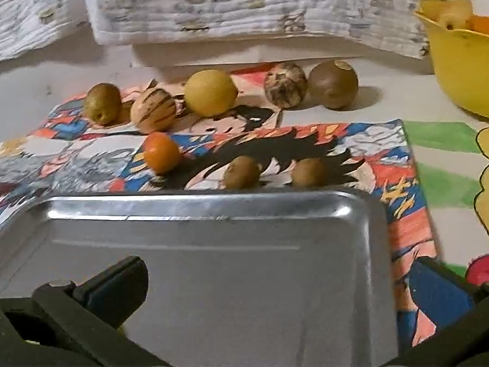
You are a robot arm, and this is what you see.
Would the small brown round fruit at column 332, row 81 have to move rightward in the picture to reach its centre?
no

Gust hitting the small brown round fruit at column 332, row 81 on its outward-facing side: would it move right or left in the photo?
left

